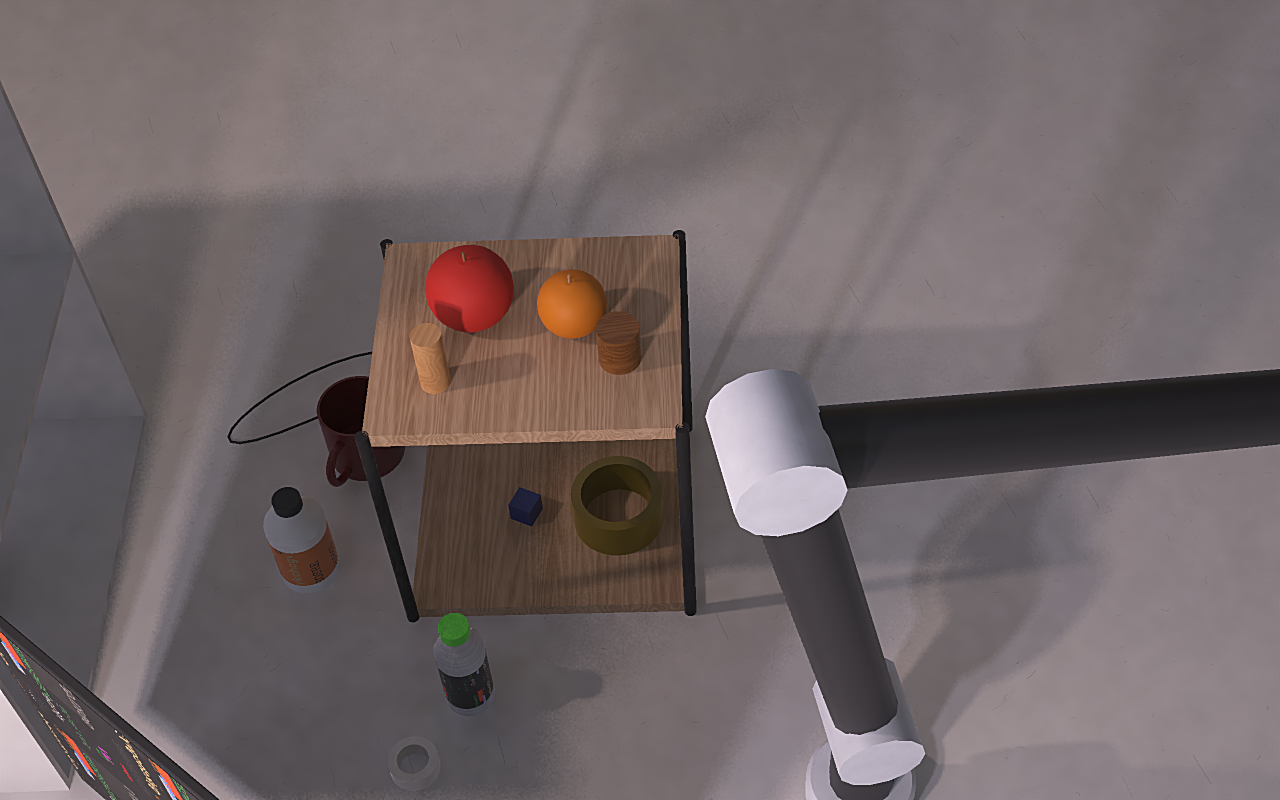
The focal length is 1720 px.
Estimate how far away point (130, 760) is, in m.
1.35
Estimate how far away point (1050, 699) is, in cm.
172.6
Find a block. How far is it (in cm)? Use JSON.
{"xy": [525, 506], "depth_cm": 185.1}
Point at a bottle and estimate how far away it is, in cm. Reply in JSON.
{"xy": [301, 541], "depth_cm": 177.5}
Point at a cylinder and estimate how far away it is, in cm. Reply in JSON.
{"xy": [430, 358], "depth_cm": 156.0}
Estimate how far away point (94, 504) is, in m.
1.92
